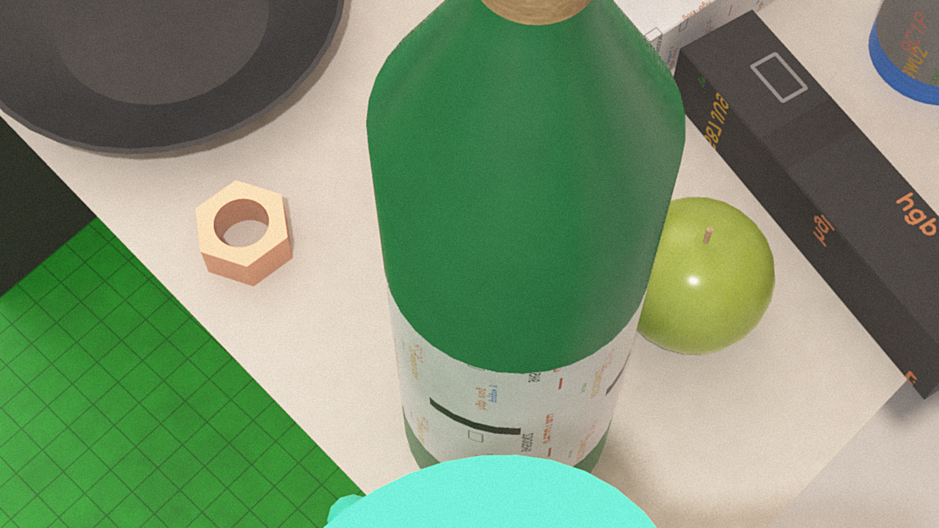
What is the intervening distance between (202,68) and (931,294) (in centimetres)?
35.3

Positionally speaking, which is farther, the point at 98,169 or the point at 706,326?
the point at 98,169

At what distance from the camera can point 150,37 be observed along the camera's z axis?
661 mm

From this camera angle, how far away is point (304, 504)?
148.8 centimetres

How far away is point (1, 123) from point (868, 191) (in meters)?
1.06

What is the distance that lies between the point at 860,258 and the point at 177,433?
1.10m

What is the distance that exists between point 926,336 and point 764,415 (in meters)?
0.07

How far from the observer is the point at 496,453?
0.49m

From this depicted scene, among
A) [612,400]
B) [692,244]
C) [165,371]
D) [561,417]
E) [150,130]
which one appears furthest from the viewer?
[165,371]

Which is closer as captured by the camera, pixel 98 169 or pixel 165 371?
pixel 98 169

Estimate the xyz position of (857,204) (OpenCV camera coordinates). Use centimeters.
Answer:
(16.7, -2.6, 57.7)

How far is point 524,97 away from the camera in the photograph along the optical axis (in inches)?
12.63

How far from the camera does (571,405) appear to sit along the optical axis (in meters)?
0.46

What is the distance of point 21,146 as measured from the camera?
1453 mm

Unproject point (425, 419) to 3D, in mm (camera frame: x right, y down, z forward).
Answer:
(-16, 57, 493)

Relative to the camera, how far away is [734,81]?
1.987 ft

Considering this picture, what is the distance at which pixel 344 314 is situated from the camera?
0.60m
